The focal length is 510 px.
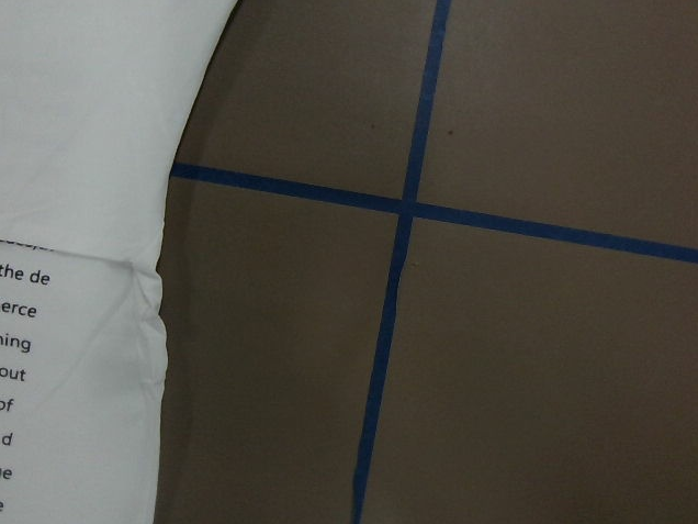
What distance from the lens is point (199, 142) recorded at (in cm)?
34.9

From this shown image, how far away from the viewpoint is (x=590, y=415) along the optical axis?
1.169 feet

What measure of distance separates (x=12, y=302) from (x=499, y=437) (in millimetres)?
344

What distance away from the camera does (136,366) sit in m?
0.340

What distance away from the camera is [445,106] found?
353 millimetres

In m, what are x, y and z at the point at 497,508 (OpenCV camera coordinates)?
(0.104, 0.172, 0.355)

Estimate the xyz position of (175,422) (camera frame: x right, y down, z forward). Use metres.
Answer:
(-0.119, 0.110, 0.348)

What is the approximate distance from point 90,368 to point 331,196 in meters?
0.200

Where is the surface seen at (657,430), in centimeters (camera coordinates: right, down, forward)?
(21.8, 11.9, 35.8)

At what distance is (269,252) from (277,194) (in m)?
0.040

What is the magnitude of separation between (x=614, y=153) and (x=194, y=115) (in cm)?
29.4

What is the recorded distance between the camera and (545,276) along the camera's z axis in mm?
355

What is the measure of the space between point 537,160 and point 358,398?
0.680 ft

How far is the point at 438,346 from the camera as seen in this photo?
353mm

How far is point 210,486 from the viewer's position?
0.349 meters

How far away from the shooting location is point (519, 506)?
0.355 m

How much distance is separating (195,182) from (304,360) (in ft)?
0.470

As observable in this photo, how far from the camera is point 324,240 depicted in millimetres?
351
